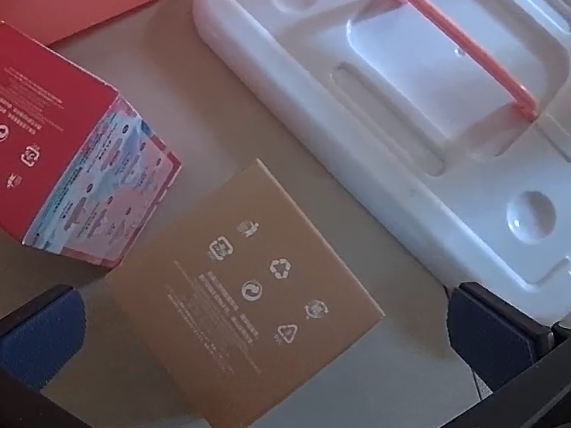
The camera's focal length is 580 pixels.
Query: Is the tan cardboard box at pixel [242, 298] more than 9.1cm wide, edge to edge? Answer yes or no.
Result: no
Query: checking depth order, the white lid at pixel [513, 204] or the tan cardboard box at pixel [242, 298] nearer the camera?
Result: Closer: the tan cardboard box
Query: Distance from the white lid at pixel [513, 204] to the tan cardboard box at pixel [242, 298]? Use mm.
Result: They're about 163mm apart.
